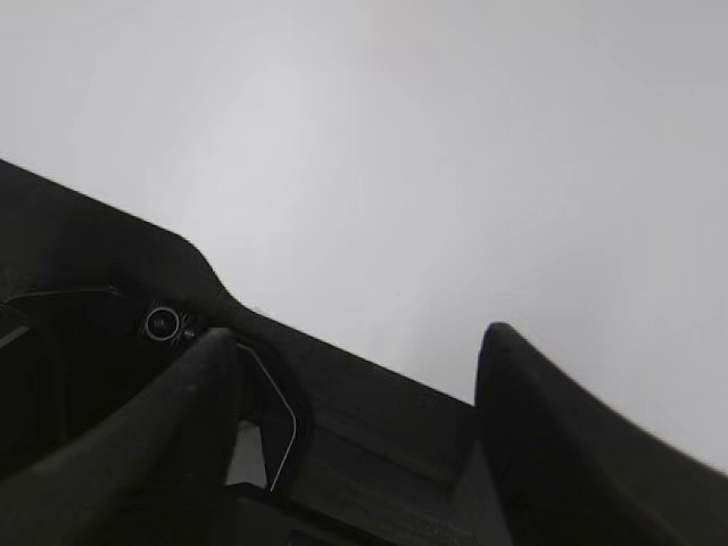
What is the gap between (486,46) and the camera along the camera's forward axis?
1.167 ft

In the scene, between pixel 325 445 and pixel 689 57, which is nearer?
pixel 689 57

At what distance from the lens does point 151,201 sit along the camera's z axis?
1.102 ft

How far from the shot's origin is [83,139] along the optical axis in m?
0.338

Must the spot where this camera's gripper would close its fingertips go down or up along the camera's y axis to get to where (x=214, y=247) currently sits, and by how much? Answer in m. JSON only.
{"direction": "up", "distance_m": 0.028}

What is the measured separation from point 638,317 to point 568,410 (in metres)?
0.290

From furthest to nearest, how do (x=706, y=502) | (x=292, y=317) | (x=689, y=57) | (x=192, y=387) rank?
1. (x=689, y=57)
2. (x=292, y=317)
3. (x=192, y=387)
4. (x=706, y=502)

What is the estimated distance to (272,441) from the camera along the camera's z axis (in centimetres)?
89.8

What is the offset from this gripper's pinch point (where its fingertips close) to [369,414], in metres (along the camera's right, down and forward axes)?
(0.007, 0.279, 0.924)

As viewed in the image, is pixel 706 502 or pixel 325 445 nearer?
pixel 706 502

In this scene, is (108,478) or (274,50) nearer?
(108,478)

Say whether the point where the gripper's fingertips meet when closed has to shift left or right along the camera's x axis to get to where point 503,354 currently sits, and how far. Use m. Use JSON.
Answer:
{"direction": "right", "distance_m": 0.026}

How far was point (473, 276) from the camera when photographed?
13.36 inches

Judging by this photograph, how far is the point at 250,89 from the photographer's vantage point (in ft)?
1.137

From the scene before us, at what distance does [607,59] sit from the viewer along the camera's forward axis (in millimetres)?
358

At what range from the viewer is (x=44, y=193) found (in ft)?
3.596

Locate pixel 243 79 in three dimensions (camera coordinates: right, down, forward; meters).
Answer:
(-0.076, -0.107, 0.347)

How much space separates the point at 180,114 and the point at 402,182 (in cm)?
14.2

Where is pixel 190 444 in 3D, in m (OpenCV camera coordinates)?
(-0.028, 0.031, 0.090)

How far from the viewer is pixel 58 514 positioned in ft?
0.197

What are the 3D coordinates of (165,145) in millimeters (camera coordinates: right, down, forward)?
(-122, -65, 340)

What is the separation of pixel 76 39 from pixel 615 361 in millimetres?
381

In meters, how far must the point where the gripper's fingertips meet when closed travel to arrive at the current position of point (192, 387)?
0.040

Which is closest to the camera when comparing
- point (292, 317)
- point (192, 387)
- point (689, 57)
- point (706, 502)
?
point (706, 502)

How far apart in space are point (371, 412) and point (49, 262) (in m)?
0.680

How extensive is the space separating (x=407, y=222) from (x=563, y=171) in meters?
0.103

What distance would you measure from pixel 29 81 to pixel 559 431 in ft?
1.220
